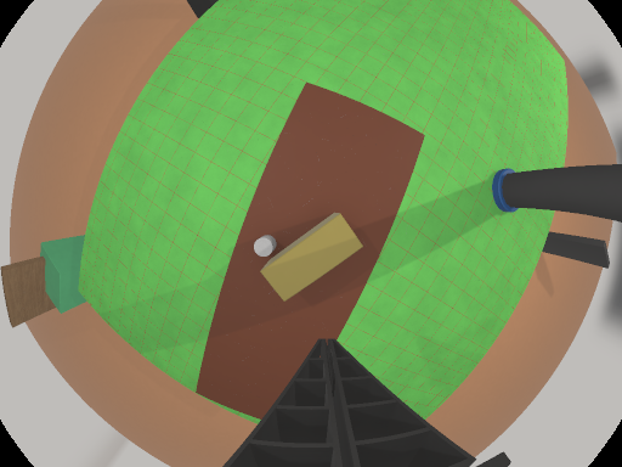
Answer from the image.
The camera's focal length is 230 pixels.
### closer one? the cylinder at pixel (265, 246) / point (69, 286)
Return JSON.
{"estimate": "cylinder at pixel (265, 246)"}

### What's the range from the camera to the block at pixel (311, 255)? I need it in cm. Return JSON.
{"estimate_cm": 28.2}

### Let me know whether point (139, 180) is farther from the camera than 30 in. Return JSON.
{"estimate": false}

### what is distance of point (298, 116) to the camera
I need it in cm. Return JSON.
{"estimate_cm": 33.2}

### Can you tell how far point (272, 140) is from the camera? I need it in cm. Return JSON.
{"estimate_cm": 33.7}

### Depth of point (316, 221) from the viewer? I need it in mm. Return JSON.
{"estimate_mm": 351}

